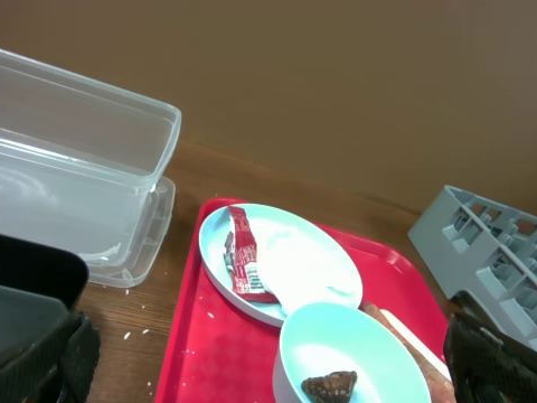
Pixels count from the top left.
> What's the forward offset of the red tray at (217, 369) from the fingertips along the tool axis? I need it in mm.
120 mm in the pointing direction.
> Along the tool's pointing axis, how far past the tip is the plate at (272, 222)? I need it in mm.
Roughly 331 mm.
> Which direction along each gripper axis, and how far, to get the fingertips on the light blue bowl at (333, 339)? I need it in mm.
Move the gripper 55 mm right, 172 mm down and 159 mm forward.
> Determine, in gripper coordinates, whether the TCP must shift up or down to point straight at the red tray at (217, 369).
To aim directly at the red tray at (217, 369), the end effector must shift, in its own frame, down.
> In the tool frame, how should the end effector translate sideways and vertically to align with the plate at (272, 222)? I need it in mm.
The in-plane displacement from the gripper axis to the plate at (272, 222) amounts to 2 mm right and 152 mm down.
